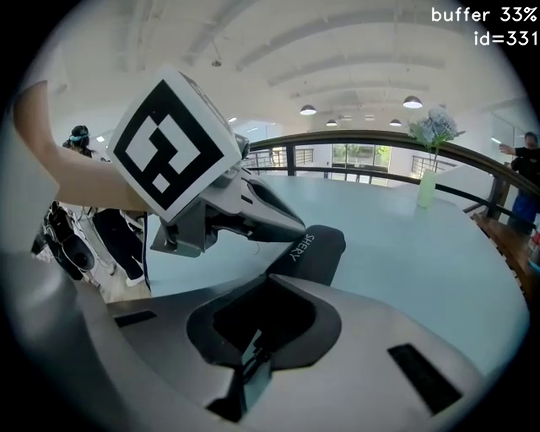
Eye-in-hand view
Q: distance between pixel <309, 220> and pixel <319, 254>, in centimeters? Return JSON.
{"value_cm": 18.3}
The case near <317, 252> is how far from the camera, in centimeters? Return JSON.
{"value_cm": 12.4}
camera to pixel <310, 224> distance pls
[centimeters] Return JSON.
{"value_cm": 28.5}
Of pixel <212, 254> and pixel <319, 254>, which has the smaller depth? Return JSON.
{"value": "pixel <319, 254>"}
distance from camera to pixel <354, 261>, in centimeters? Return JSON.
{"value_cm": 17.3}
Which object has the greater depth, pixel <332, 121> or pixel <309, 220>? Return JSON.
{"value": "pixel <332, 121>"}
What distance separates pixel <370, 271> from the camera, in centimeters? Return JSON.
{"value_cm": 14.9}
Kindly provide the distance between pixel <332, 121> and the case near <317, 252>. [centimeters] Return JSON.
{"value_cm": 646.8}
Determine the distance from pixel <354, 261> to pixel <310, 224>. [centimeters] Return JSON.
{"value_cm": 12.9}
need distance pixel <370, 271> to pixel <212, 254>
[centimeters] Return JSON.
{"value_cm": 26.6}
